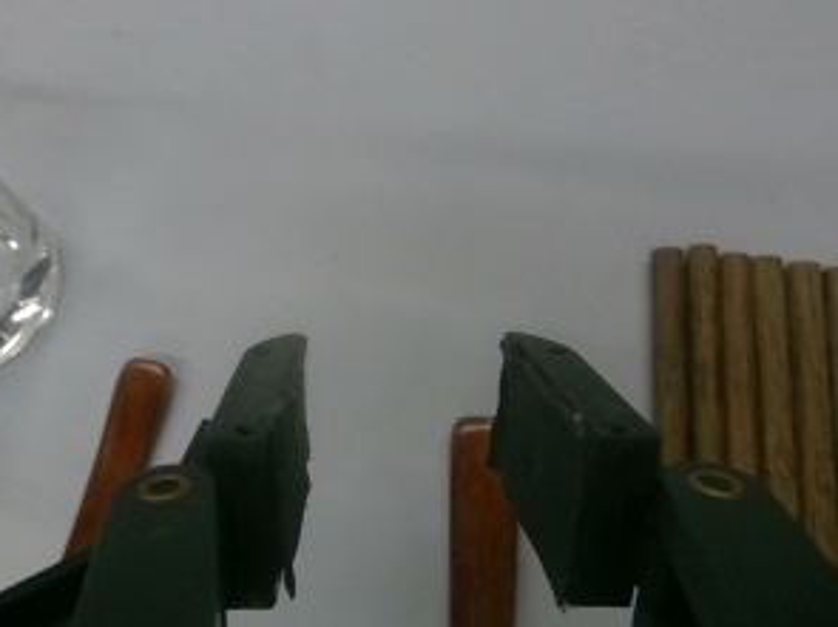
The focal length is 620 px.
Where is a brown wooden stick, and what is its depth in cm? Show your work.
Location: (481, 512)
Opposite edges: (453, 548), (515, 548)
Size in the image = 515 - 453 = 62 px
Actual size: about 1.4 cm
Distance from the camera = focal length * actual size / size in the image = 620 * 1.4 / 62 = 14.0 cm
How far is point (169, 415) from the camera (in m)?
0.171
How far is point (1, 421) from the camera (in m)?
0.182
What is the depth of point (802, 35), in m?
0.178
